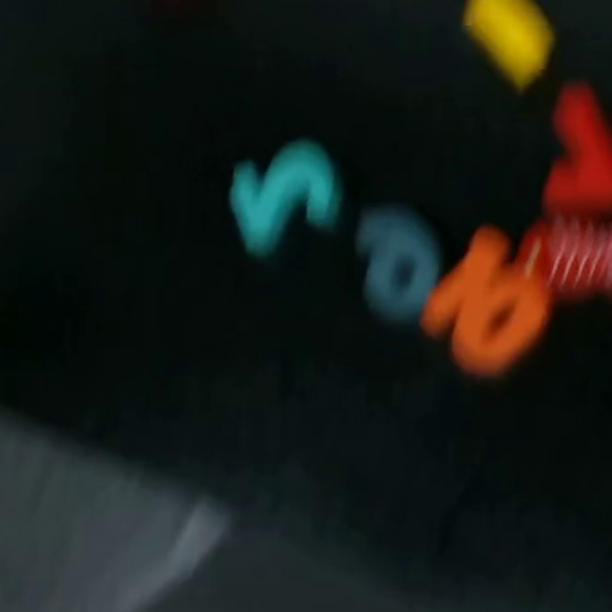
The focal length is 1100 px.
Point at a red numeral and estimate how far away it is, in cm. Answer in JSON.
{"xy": [589, 152], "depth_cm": 38.4}
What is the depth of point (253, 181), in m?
0.422
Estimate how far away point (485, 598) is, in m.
0.392
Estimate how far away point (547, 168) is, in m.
0.390
